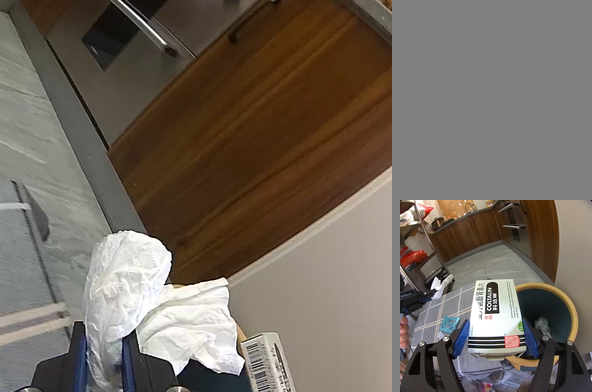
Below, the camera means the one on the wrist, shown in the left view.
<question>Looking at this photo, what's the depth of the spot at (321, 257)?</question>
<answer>428 mm</answer>
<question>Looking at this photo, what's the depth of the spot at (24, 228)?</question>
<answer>295 mm</answer>
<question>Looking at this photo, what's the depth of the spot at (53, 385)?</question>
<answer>70 mm</answer>
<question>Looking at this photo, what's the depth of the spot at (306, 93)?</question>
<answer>562 mm</answer>
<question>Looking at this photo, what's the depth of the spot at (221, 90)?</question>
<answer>649 mm</answer>
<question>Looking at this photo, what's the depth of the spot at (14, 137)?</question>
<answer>721 mm</answer>
